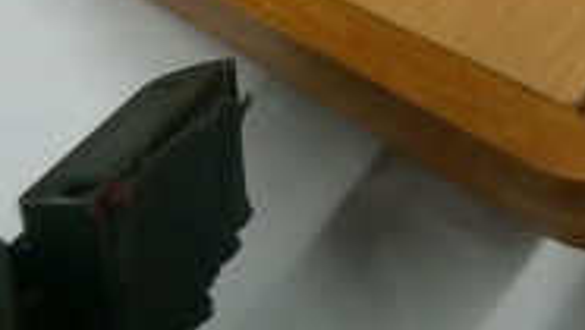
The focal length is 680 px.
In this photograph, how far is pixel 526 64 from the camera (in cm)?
8.8

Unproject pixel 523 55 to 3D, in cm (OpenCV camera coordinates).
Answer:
(3.2, -1.5, 8.9)

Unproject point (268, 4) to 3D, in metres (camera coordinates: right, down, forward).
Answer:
(-0.003, -0.025, 0.105)

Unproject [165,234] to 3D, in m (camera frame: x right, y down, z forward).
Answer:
(-0.013, 0.007, 0.076)

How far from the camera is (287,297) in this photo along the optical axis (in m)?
0.115

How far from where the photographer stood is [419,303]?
4.32 inches

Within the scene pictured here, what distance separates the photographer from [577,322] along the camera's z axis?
0.338 ft

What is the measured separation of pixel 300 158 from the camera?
0.123 metres

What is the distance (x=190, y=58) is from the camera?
134mm

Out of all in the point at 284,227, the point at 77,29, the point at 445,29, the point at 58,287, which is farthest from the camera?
the point at 77,29

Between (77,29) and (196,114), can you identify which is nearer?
(196,114)

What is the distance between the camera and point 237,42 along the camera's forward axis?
12.6 cm

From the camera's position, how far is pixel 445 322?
0.354ft

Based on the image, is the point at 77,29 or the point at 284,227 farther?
the point at 77,29

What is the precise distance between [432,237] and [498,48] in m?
0.036

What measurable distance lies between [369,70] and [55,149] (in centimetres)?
6.6

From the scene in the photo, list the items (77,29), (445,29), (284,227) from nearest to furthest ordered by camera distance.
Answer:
1. (445,29)
2. (284,227)
3. (77,29)

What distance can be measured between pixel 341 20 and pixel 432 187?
3.4cm

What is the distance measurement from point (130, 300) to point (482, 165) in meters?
0.048

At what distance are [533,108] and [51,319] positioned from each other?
5.8 centimetres

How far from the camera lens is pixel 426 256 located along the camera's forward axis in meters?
0.112

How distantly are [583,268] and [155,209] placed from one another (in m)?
0.069

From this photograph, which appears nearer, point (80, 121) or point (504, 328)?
point (504, 328)
